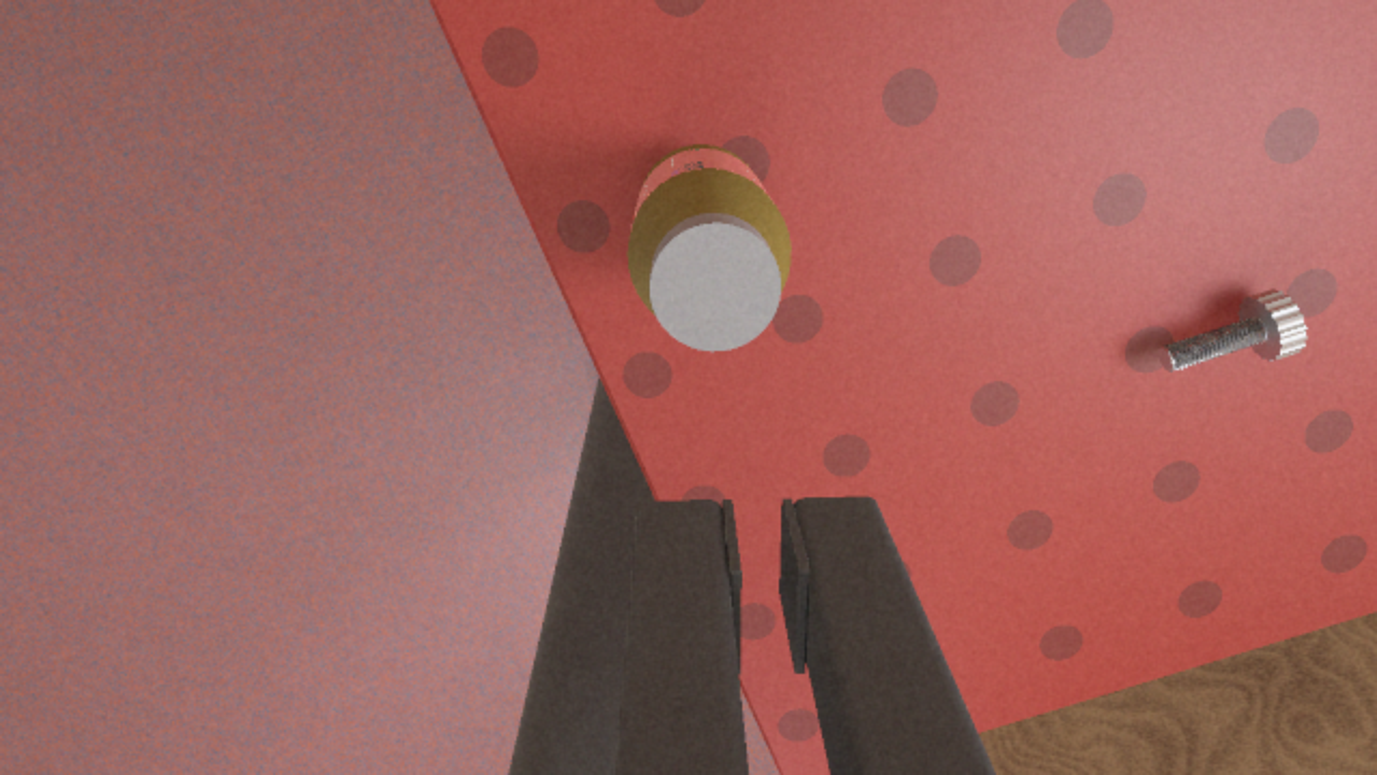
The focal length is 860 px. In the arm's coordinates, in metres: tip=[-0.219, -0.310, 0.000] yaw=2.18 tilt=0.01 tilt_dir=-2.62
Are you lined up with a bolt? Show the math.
Bolt: at (1255, 328)
Going straight down, the gripper lands at: (721, 343)
Offset right in the image ≈ 0.191 m
Offset up in the image ≈ -0.028 m
Image right, in the arm's axes = (cos(yaw), sin(yaw)) = (cos(2.18), sin(2.18)) = (-0.572, 0.820)
Image up, in the arm's axes = (-sin(yaw), cos(yaw)) = (-0.820, -0.572)
Move = offset right * image right + offset up * image up = 0.191 * (-0.572, 0.820) + (-0.028) * (-0.820, -0.572) = (-0.086, 0.173) m
Goal = tip + move = (-0.219, -0.310) + (-0.086, 0.173) = (-0.305, -0.137) m
Length of the move = sqrt((-0.086)^2 + 0.173^2) = 0.193 m
Lined up (within 0.02 m)? 0.193 >= 0.02, so no
